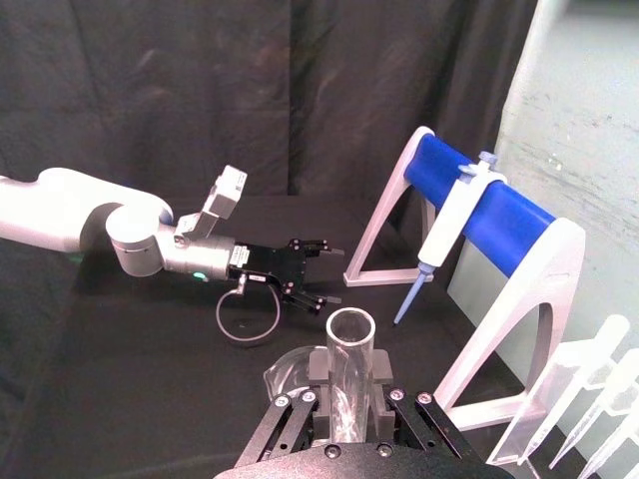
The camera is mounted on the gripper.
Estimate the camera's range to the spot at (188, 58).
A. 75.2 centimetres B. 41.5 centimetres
A
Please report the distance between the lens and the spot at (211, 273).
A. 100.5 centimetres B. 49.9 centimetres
B
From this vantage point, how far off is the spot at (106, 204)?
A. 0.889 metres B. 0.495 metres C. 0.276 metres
B
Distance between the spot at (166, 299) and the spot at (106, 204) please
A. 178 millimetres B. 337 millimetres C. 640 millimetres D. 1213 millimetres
A
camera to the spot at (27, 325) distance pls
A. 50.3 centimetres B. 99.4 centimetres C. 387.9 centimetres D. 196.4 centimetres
B
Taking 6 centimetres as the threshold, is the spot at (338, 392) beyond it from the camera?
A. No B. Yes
B
